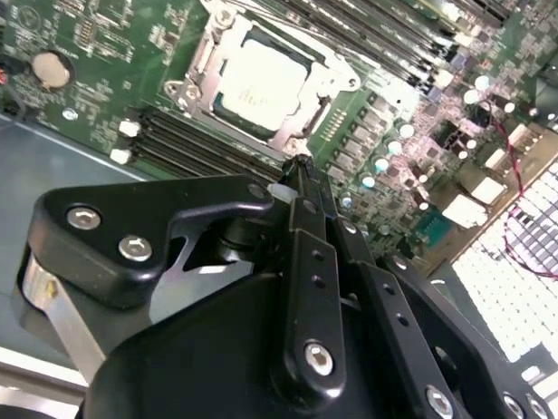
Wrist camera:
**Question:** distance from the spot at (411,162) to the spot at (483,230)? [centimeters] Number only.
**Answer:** 6.3

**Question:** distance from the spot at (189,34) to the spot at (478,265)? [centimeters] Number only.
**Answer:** 22.2

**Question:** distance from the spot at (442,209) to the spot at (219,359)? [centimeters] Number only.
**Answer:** 20.7

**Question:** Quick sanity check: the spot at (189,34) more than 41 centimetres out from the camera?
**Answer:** No.

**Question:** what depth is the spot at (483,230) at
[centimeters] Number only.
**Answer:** 22.8

